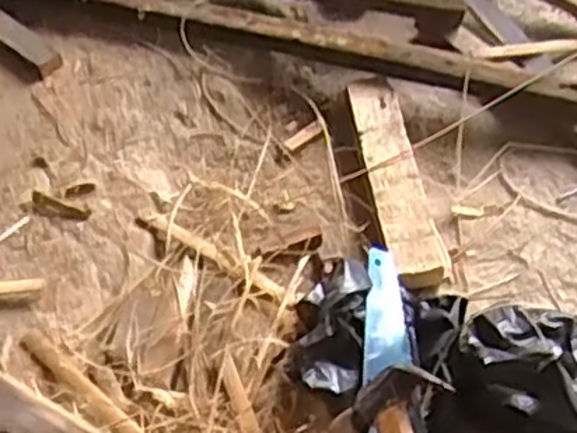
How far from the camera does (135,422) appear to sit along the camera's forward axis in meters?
0.790

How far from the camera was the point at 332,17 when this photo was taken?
1.083 metres

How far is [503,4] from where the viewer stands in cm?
110.7

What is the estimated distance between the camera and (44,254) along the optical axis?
0.881m

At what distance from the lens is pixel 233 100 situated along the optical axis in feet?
3.317

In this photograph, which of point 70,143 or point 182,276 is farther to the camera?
point 70,143

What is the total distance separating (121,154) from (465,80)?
0.392 m

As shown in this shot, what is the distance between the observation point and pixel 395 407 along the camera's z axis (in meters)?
0.572

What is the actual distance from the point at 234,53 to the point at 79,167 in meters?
0.227

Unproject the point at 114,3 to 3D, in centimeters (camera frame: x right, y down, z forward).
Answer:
(-20.2, -24.7, 104.3)

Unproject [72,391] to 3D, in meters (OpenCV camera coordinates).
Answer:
(-0.195, 0.159, 0.792)

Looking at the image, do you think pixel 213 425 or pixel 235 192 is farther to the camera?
pixel 235 192

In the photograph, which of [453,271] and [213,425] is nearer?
[213,425]

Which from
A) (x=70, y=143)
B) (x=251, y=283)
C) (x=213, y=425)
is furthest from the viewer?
(x=70, y=143)

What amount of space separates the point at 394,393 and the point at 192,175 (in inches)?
17.65

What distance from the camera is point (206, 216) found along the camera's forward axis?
3.033 feet

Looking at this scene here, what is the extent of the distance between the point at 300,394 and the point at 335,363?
0.045 m

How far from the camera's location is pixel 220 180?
3.144ft

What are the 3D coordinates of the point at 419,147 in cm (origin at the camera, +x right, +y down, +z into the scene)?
(14.9, -7.8, 98.3)

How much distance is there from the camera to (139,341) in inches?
32.93

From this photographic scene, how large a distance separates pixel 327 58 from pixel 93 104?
27.1 centimetres

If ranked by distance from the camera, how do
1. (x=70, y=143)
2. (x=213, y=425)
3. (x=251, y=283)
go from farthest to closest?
(x=70, y=143), (x=251, y=283), (x=213, y=425)

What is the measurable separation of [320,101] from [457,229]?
0.729ft
